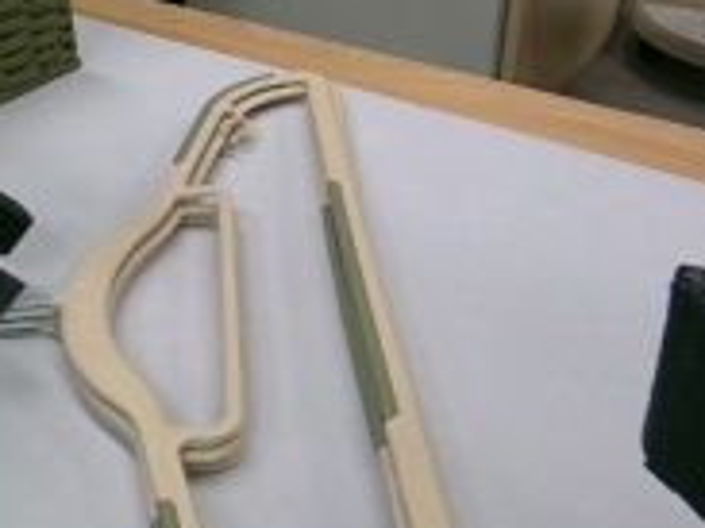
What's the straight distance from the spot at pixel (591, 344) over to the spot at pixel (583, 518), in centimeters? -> The distance is about 8.2 cm.
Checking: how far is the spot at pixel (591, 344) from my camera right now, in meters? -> 0.342 m or so.
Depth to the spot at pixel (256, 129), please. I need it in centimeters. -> Close to 47.5 cm.
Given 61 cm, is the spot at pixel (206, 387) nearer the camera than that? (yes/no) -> yes
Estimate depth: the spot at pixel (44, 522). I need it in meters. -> Around 0.260 m.
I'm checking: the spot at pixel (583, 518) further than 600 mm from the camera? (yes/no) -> no
